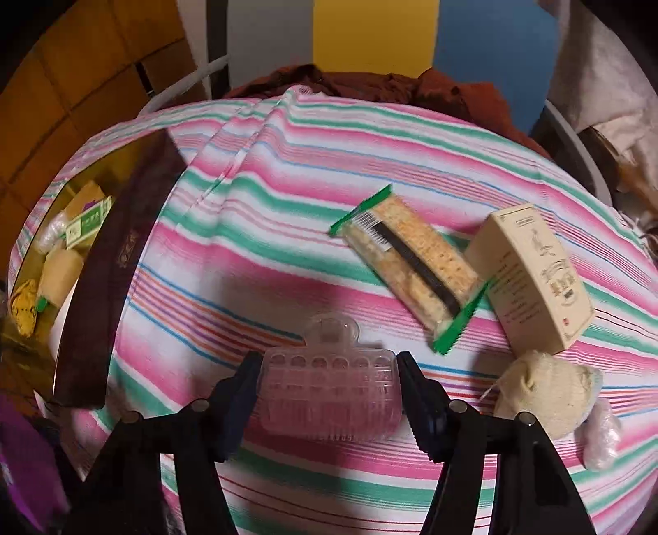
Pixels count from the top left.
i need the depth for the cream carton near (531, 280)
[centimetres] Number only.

11.0

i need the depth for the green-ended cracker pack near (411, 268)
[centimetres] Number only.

14.8

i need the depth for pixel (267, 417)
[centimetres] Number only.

9.7

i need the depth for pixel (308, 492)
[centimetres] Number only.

11.1

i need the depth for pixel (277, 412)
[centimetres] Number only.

9.9

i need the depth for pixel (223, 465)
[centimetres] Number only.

11.6

